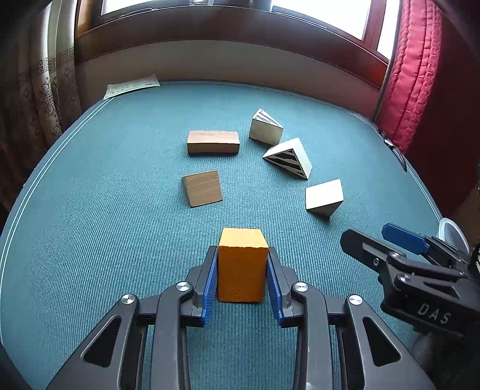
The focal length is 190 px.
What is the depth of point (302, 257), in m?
0.139
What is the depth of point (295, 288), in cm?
7.6
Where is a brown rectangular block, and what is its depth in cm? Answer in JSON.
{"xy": [204, 141], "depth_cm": 19.5}
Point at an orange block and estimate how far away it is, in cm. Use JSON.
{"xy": [242, 248], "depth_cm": 10.6}
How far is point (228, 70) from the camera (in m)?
0.416
